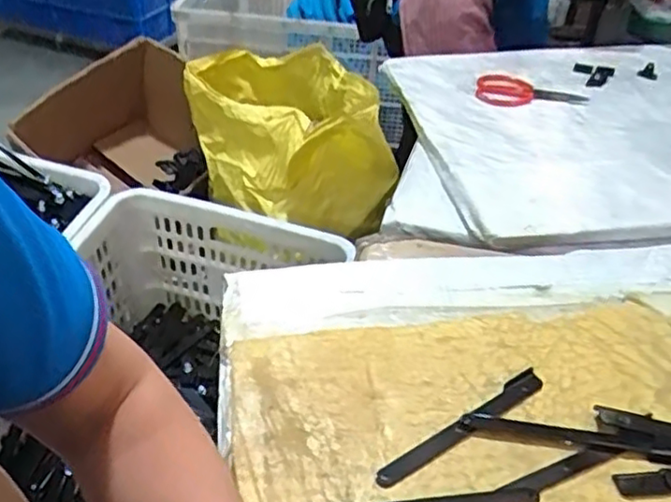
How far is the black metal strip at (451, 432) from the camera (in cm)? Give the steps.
Edges: (376, 483), (538, 376)
Physical span ≈ 19.1 cm
Apparent span = √((538 - 376)² + (483 - 376)²) = 194 px
Focal length ≈ 660 px
Distance = focal length · physical span / apparent span = 660 · 19.1 / 194 = 65.0 cm
